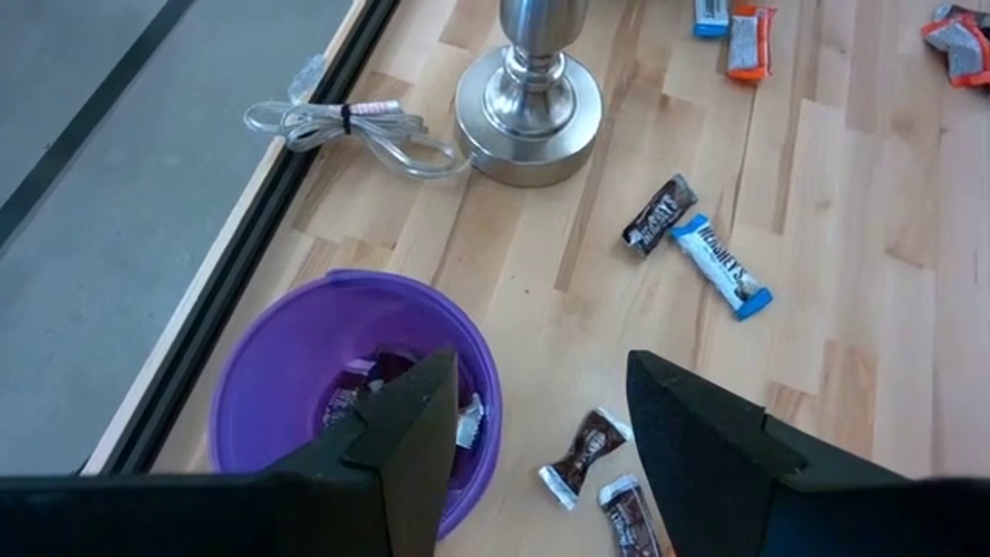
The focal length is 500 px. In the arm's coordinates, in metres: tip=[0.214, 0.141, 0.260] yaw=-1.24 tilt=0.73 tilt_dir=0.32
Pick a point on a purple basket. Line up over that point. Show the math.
Purple basket: at (280, 389)
Spot straight below the gripper: (511, 448)
Error right in the picture ≈ -0.143 m
Error up in the picture ≈ 0.031 m
Picture right, in the arm's axes = (cos(yaw), sin(yaw)) = (cos(-1.24), sin(-1.24)) = (0.325, -0.946)
Picture up, in the arm's axes = (-sin(yaw), cos(yaw)) = (0.946, 0.325)
Move = error right × picture right + error up × picture up = -0.143 × (0.325, -0.946) + 0.031 × (0.946, 0.325) = (-0.017, 0.145) m
New position = tip + move = (0.214, 0.141) + (-0.017, 0.145) = (0.197, 0.286) m
Distance to move = √((-0.017)² + 0.145²) = 0.146 m
Lined up before the move (within 0.02 m)? 0.146 ≥ 0.02, so no
